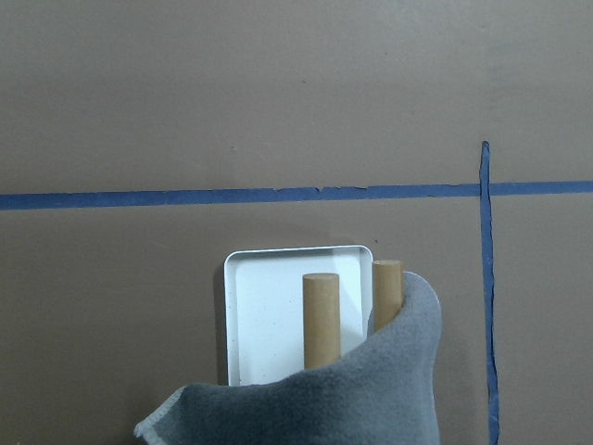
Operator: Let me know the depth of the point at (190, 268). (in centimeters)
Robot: 29.6
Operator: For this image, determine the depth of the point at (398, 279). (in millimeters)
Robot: 207
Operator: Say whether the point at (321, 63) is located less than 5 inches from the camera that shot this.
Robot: nope
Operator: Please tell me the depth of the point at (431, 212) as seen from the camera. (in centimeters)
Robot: 33.1
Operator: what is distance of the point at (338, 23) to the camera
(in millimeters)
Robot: 318
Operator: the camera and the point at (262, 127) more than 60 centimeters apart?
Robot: nope
